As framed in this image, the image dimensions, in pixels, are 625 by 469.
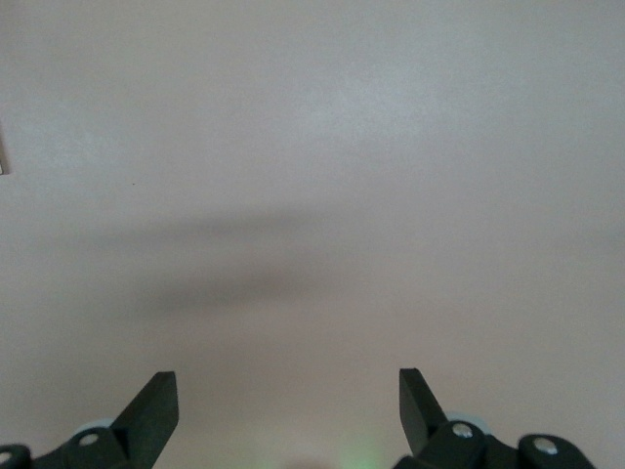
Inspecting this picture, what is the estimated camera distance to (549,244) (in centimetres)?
56.3

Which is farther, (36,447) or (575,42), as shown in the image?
(36,447)

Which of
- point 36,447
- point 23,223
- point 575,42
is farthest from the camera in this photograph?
point 36,447

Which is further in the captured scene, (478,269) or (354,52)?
(478,269)

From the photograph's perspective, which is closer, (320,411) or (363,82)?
(363,82)

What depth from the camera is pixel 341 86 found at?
51.8 cm

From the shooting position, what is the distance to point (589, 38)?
0.504 meters

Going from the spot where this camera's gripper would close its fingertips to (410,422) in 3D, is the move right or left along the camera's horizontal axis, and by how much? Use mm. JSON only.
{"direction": "right", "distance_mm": 45}

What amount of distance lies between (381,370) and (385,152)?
342mm

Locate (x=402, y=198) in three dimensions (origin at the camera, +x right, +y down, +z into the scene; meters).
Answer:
(0.128, -0.054, 0.550)

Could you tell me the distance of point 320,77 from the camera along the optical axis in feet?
1.691

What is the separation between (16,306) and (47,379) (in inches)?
5.12

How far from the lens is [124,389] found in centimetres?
61.2

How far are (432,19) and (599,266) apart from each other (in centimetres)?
44.0

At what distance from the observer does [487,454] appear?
0.098 metres

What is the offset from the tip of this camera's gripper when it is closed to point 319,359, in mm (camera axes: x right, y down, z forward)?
(19, 136, 438)

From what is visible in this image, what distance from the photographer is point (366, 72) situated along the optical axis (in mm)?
514

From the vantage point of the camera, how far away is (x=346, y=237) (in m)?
0.562

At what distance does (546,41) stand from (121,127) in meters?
0.596

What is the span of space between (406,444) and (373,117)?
533 millimetres

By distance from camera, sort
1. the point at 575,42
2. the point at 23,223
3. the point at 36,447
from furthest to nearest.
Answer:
the point at 36,447 → the point at 23,223 → the point at 575,42

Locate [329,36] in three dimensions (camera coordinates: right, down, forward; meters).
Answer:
(0.020, -0.268, 0.505)

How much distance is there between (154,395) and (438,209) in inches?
19.45

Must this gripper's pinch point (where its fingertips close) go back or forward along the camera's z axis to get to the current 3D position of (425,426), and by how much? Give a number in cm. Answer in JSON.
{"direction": "back", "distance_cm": 5.0}

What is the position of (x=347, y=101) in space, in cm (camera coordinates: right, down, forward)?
(4.5, -18.7, 52.2)

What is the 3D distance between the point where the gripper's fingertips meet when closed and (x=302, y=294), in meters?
0.417

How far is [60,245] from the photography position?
563mm
